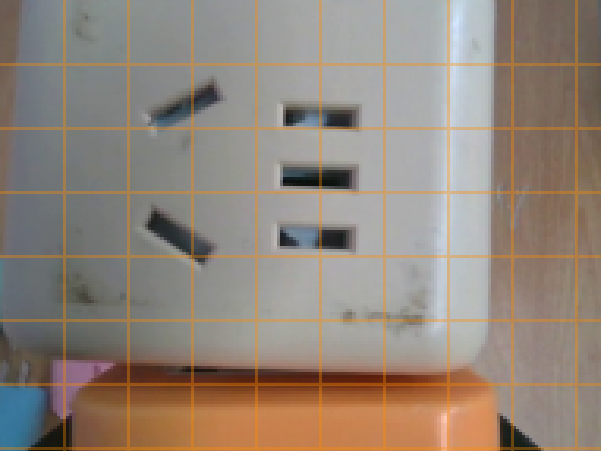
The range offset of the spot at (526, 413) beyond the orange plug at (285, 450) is 27.1 cm.
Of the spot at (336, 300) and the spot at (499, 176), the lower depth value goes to the spot at (336, 300).
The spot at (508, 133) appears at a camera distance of 42.2 cm.
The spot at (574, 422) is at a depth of 32.5 cm.
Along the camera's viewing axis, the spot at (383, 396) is 5.6 cm out.
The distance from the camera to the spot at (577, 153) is 41.9 cm.
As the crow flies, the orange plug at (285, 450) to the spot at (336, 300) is 1.8 cm.
